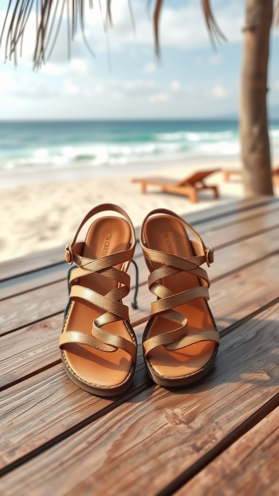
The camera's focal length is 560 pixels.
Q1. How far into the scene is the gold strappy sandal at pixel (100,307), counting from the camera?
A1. Somewhere near 0.663 m.

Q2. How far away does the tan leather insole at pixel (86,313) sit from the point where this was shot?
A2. It's roughly 0.704 m from the lens.

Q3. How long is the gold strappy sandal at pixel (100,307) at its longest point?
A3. Looks like 0.229 m.

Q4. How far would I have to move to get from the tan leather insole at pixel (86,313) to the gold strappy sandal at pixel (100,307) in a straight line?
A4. About 0.047 m, straight-line.

